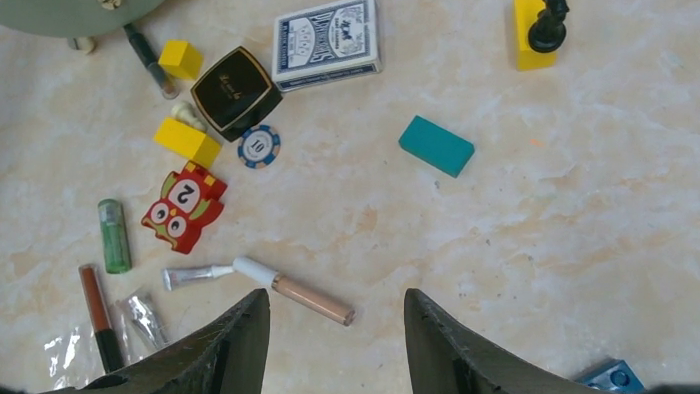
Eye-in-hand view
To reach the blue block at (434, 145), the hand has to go right.
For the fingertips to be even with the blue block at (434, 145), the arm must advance 17.5 centimeters.
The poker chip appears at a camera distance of 36.9 centimeters.
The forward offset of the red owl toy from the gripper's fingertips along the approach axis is 16.9 centimeters.
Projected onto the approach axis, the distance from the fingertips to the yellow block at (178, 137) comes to 22.5 centimeters.
